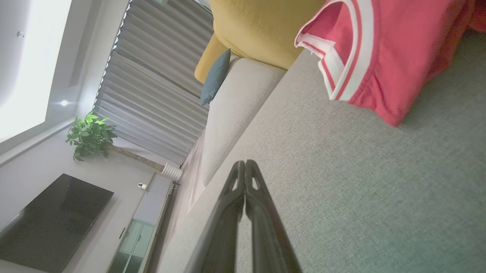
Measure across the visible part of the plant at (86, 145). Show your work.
Actual size ~ 75.5 cm
Edges: (80, 160), (99, 119)
Size in the image = sqrt((99 - 80)**2 + (160 - 119)**2) = 45 px
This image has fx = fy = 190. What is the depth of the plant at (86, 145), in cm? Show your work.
Distance = focal length * actual size / size in the image = 190 * 75.5 / 45 = 318.8 cm
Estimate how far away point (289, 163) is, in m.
0.241
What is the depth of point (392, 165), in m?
0.142
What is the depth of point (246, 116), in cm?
66.0
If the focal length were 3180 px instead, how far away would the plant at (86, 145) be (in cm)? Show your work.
Distance = focal length * actual size / size in the image = 3180 * 75.5 / 45 = 5335.3 cm
